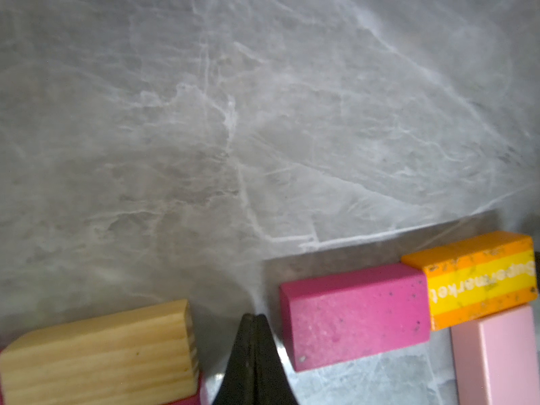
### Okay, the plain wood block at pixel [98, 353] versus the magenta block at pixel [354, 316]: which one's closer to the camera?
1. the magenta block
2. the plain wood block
2.

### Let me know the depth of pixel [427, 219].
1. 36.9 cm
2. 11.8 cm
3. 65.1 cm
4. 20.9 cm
2.

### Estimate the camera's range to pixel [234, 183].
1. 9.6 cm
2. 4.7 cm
1.

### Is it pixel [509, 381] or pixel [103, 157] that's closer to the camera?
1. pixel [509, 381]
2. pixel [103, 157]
2.

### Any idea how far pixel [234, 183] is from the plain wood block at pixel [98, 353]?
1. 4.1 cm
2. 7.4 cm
2.

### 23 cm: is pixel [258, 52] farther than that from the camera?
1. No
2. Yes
1.

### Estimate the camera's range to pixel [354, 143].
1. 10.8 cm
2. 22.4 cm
1.

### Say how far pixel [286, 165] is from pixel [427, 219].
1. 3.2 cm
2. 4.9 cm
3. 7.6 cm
3.

